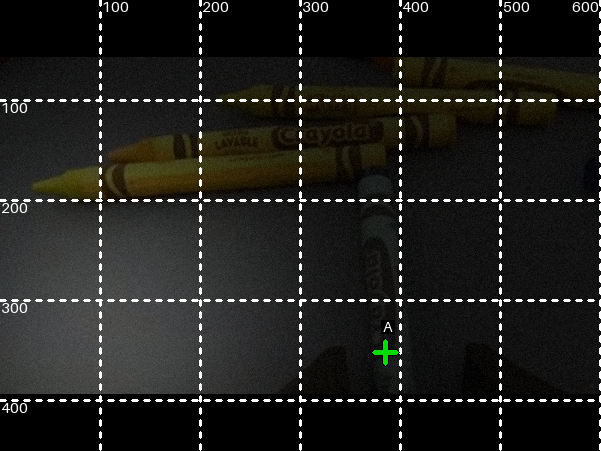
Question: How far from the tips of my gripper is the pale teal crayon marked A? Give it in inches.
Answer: 0.3 inches

